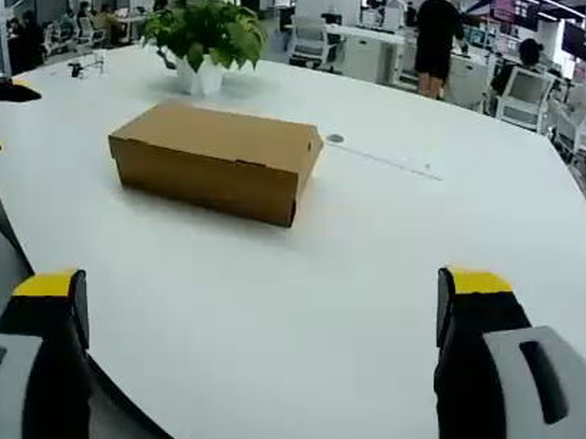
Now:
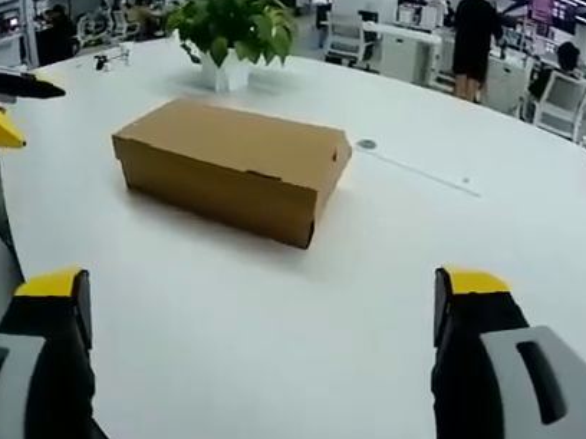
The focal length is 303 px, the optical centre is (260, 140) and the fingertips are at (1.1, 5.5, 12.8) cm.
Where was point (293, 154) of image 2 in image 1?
[274, 145]
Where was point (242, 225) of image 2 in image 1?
[229, 211]
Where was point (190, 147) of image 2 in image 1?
[181, 142]
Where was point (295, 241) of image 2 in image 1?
[279, 222]
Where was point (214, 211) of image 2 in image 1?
[204, 199]
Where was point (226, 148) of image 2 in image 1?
[213, 142]
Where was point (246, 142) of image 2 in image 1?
[231, 137]
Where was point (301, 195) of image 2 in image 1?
[284, 180]
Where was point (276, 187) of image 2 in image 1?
[262, 173]
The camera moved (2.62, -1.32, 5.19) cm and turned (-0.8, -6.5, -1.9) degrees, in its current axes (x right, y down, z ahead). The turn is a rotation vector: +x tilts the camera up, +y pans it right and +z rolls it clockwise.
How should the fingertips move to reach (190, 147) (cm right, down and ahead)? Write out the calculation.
Same point in image 1: (181, 142)
Lens distortion: small
With the camera's turn undone = (181, 142) rotated by (0.8, 6.5, 1.9) degrees = (217, 136)
Disparity in x = 217 − 190 = 27 px
Pixels from centre = 217 − 260 = -43 px
Depth = (focal length × move right − pixels from centre × move ahead) / disparity = (303 × 2.62 − (-43) × 5.19) / 27 = (793.86 − (-223.17)) / 27 = 1017.03 / 27 = 37.7 cm
Right of the camera ≈ -9.0 cm
Down from the camera ≈ 0.8 cm
From the fingertips = (right, down, depth) − fingertips = (-9.0, 0.8, 37.7) − (1.1, 5.5, 12.8) = (-10.1, -4.7, 24.9) cm
Between the fingers? no
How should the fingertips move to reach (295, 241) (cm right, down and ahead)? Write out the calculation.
Same point in image 1: (279, 222)
Lens distortion: too large to triangulate
Estimated depth ≈ 34.1 cm
Right of the camera ≈ 4.0 cm
Down from the camera ≈ 11.9 cm
From the fingertips = (right, down, depth) − fingertips = (4.0, 11.9, 34.1) − (1.1, 5.5, 12.8) = (2.9, 6.4, 21.3) cm
Between the fingers? no
